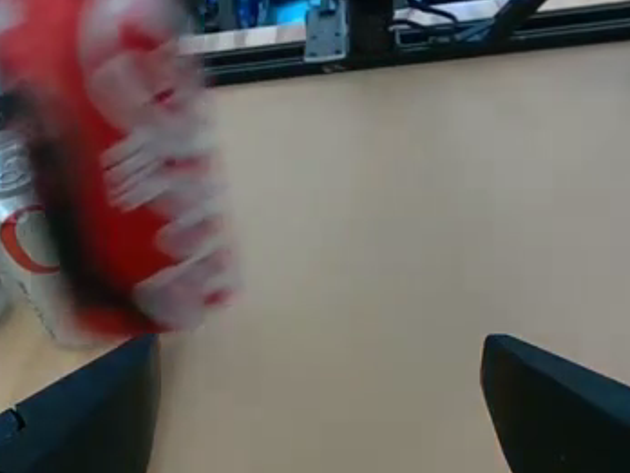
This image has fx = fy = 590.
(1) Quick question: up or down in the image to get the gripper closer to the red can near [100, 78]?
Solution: up
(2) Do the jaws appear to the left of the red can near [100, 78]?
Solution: no
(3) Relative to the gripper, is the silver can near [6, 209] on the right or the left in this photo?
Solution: left
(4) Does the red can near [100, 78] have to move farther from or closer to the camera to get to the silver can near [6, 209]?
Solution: farther
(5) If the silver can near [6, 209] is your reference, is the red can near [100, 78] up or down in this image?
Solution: up
